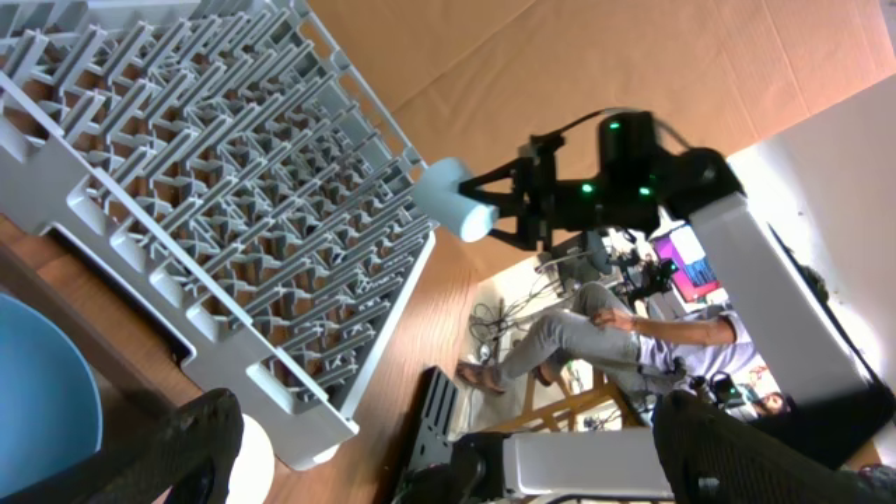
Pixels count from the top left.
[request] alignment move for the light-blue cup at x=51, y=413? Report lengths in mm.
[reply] 270 millimetres to the left; 160 millimetres down
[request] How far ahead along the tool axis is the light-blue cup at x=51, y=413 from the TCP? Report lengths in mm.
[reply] ~154 millimetres
